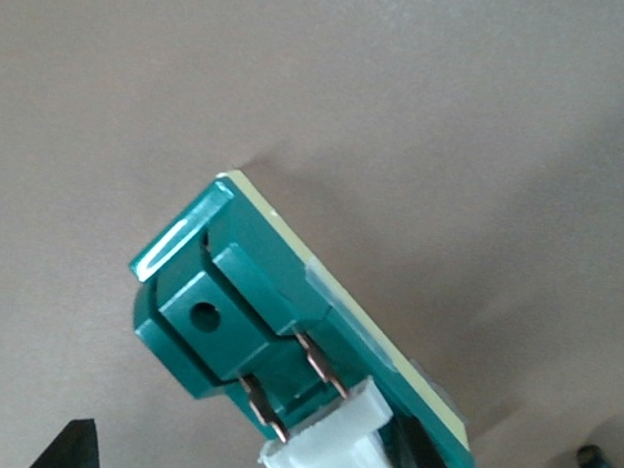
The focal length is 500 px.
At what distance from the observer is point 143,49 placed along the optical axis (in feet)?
0.554

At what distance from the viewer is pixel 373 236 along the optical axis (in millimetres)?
169

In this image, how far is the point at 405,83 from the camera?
15.9 cm

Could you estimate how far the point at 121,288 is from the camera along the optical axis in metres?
0.186

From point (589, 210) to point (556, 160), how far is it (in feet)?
0.061

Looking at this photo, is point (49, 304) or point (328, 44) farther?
point (49, 304)

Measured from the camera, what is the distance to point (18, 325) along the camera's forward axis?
0.196m

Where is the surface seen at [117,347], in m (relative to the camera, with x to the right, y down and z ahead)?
(-0.077, 0.045, 0.191)

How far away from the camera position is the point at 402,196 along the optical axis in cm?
16.5

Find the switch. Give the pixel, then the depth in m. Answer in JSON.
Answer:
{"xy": [288, 373], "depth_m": 0.147}

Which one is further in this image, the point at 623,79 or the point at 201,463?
the point at 201,463

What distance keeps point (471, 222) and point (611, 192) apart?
4.1 centimetres

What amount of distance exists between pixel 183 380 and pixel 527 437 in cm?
11.9

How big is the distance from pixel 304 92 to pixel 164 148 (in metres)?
0.053

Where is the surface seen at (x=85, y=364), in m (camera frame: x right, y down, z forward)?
(-0.092, 0.053, 0.194)

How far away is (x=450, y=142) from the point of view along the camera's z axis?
0.526 ft

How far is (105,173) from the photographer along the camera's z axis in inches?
7.04

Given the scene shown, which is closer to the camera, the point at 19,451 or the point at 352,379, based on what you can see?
the point at 352,379
